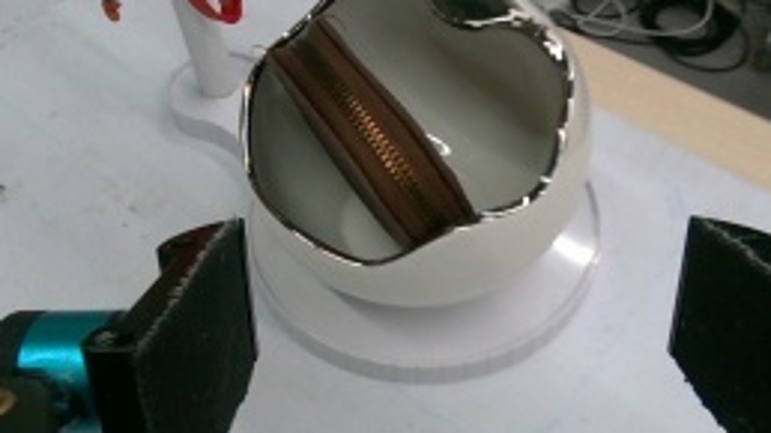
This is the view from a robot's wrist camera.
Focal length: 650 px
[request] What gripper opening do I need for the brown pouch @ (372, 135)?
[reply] 2.7cm
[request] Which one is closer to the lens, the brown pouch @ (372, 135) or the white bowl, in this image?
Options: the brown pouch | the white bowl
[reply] the brown pouch
